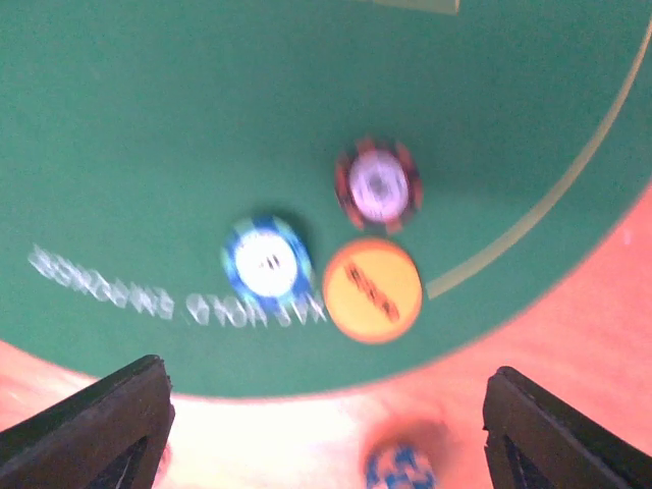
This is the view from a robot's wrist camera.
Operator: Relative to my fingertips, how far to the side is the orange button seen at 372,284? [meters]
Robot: right 0.020m
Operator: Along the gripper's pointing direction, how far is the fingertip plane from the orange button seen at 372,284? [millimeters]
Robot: 100mm
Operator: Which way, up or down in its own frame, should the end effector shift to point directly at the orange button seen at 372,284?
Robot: down
